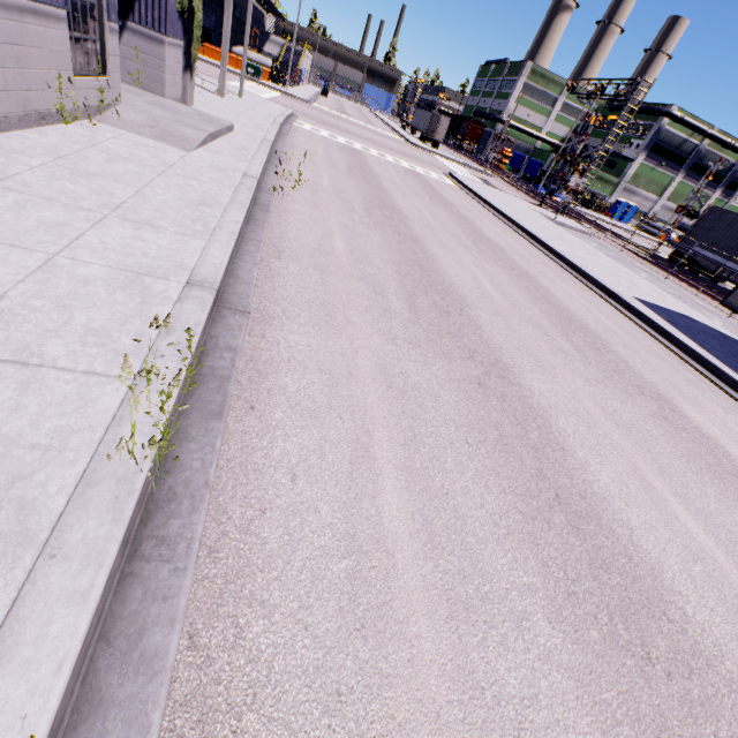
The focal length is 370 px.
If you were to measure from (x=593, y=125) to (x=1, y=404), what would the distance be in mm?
53896

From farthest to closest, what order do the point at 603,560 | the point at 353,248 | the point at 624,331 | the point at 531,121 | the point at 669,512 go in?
1. the point at 531,121
2. the point at 624,331
3. the point at 353,248
4. the point at 669,512
5. the point at 603,560

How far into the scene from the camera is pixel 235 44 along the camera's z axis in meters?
48.9

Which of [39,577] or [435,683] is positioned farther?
[435,683]

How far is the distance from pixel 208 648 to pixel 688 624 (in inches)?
153

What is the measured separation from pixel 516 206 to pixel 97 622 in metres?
26.1

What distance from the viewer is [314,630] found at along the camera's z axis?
7.37ft

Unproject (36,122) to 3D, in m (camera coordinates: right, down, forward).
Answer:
(-5.84, -4.32, 6.47)

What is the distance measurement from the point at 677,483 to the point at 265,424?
533cm

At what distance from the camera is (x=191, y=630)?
2.06m

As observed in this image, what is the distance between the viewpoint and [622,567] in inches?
135

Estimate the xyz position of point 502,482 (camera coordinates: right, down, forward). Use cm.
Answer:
(137, 117, 379)

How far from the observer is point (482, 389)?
511cm

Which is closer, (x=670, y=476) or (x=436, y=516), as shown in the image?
(x=436, y=516)

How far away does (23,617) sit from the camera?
65.6 inches

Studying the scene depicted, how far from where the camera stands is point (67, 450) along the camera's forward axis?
233 cm

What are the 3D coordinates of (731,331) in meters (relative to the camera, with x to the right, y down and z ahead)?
(14.61, -1.51, 14.87)

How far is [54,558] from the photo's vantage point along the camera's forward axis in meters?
1.87

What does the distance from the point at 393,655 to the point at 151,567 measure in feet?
5.10

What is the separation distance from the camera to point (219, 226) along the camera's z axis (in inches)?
226

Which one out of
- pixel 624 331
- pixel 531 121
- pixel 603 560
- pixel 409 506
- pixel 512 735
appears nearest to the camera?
pixel 512 735

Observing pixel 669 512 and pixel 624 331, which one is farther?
pixel 624 331

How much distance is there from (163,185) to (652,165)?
72.8 m
